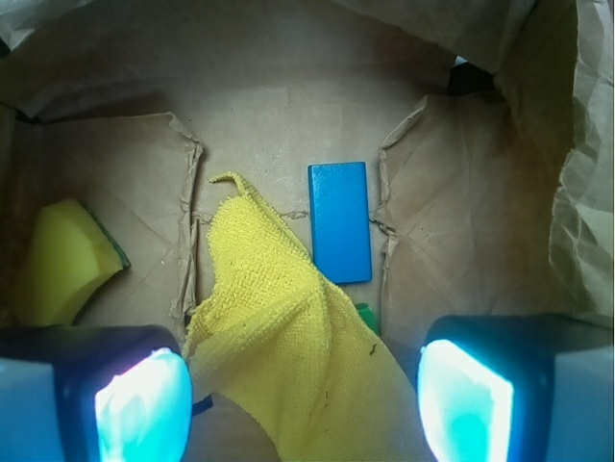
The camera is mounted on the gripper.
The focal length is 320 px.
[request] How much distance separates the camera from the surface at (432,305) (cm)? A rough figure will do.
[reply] 17 centimeters
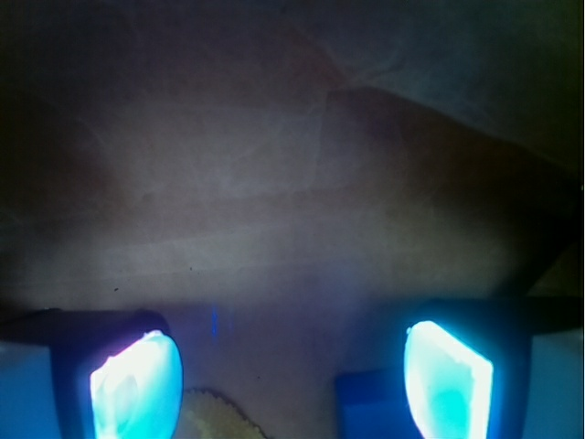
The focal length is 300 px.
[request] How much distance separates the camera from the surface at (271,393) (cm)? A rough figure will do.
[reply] 9 centimeters
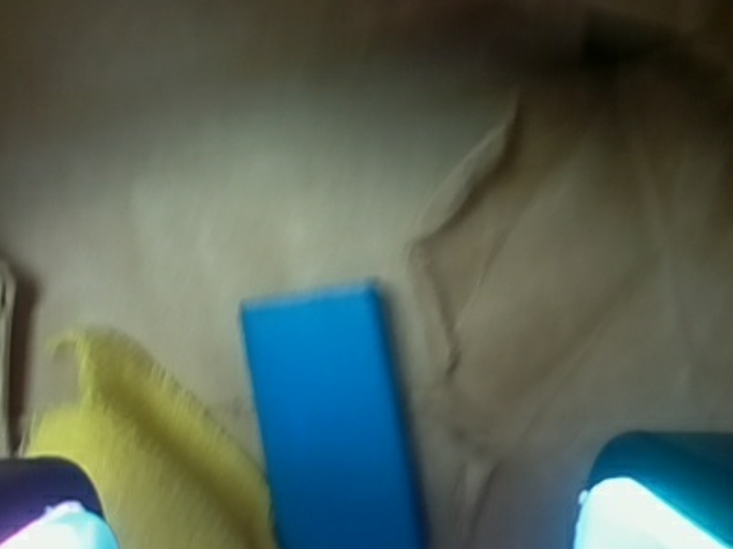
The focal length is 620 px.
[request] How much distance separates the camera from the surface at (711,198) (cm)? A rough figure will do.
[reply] 12 centimeters
